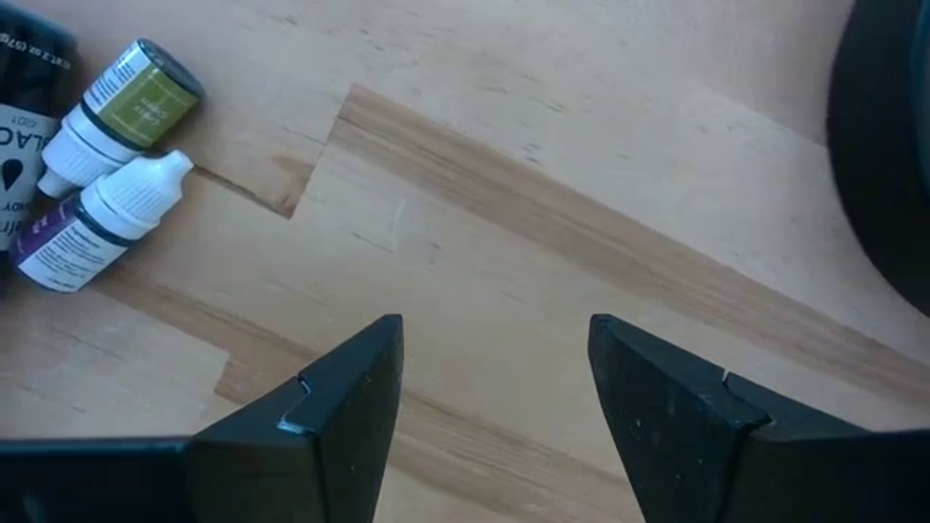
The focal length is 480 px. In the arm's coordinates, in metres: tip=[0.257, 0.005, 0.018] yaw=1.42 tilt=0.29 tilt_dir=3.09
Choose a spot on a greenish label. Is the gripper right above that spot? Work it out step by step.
Greenish label: at (150, 103)
Spot straight below the gripper: (502, 316)
Error right in the image ≈ -0.091 m
Error up in the image ≈ 0.057 m
Image right, in the arm's axes = (cos(yaw), sin(yaw)) = (cos(1.42), sin(1.42)) = (0.150, 0.989)
Image up, in the arm's axes = (-sin(yaw), cos(yaw)) = (-0.989, 0.150)
Move = error right × image right + error up × image up = -0.091 × (0.150, 0.989) + 0.057 × (-0.989, 0.150) = (-0.070, -0.081) m
Goal = tip + move = (0.257, 0.005) + (-0.070, -0.081) = (0.187, -0.076) m
Length of the move = √((-0.070)² + (-0.081)²) = 0.107 m
Lined up (within 0.02 m)? 0.107 ≥ 0.02, so no
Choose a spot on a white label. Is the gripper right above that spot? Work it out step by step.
White label: at (63, 266)
Spot straight below the gripper: (502, 316)
Error right in the image ≈ -0.114 m
Error up in the image ≈ 0.015 m
Image right, in the arm's axes = (cos(yaw), sin(yaw)) = (cos(1.42), sin(1.42)) = (0.150, 0.989)
Image up, in the arm's axes = (-sin(yaw), cos(yaw)) = (-0.989, 0.150)
Move = error right × image right + error up × image up = -0.114 × (0.150, 0.989) + 0.015 × (-0.989, 0.150) = (-0.032, -0.110) m
Goal = tip + move = (0.257, 0.005) + (-0.032, -0.110) = (0.225, -0.105) m
Length of the move = √((-0.032)² + (-0.110)²) = 0.115 m
Lined up (within 0.02 m)? 0.115 ≥ 0.02, so no
